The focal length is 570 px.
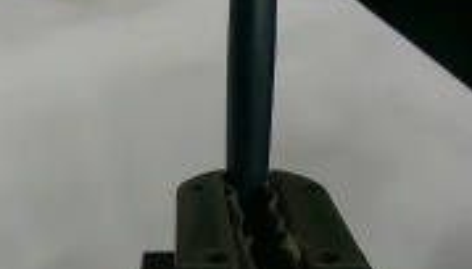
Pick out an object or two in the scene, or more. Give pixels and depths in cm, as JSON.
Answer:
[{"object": "stick", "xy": [249, 56], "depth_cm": 8.8}]

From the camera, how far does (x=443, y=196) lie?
1.148 ft

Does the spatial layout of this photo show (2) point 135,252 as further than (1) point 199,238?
Yes

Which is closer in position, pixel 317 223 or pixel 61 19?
pixel 317 223

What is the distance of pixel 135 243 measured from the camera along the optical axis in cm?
20.6

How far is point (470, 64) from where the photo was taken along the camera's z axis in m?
0.626

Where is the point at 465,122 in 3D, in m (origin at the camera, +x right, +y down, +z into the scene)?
(0.172, -0.008, 0.449)

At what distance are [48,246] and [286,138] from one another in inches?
6.13

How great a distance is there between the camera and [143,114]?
264 mm

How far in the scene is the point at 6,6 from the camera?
27.1 cm

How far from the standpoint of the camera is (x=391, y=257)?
0.280 m

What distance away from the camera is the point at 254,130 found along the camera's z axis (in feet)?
0.297

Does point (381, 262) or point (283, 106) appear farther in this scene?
point (283, 106)

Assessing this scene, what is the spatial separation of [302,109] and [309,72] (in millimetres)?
48

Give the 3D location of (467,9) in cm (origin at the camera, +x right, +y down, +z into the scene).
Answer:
(23.1, -12.3, 60.9)

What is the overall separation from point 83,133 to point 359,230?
0.463ft

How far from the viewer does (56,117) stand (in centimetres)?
23.5

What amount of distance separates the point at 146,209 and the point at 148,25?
13.7 centimetres
